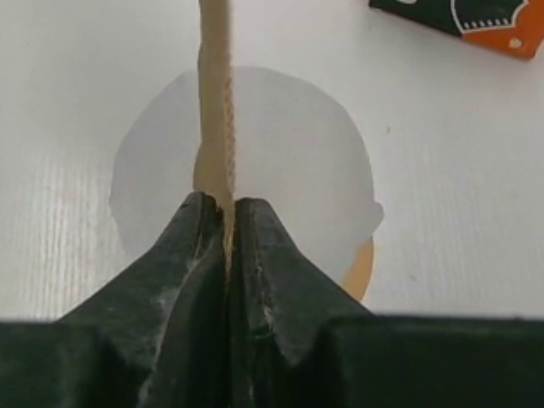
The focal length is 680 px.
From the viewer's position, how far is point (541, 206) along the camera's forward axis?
1.567ft

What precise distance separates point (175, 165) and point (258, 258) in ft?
0.552

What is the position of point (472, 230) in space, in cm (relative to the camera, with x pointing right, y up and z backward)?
(13.5, -1.7, -46.9)

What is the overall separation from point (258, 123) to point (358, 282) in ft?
0.360

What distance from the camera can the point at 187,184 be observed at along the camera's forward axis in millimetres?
262

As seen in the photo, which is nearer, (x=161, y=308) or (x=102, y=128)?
(x=161, y=308)

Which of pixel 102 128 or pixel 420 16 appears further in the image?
pixel 420 16

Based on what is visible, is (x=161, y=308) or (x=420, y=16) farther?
(x=420, y=16)

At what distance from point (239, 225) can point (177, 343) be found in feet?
0.176

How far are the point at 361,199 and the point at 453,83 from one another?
26.8cm

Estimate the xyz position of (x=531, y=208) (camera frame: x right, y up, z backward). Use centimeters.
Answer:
(17.8, -0.2, -47.7)

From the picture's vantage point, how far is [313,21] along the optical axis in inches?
20.64

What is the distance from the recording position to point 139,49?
50.9cm

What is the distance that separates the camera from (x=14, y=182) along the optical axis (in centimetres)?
46.7

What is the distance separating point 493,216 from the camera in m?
0.474

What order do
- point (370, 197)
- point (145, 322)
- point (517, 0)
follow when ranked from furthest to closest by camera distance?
point (517, 0)
point (370, 197)
point (145, 322)

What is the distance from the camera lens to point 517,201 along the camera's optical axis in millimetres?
479

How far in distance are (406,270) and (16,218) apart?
0.265 meters

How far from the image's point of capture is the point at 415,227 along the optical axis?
0.469 m

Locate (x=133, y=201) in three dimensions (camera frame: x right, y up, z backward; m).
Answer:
(-0.054, 0.001, -0.265)

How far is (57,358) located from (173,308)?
52 mm

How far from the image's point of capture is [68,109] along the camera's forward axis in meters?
0.488

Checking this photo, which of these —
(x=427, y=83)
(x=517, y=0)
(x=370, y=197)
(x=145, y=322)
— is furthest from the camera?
(x=427, y=83)
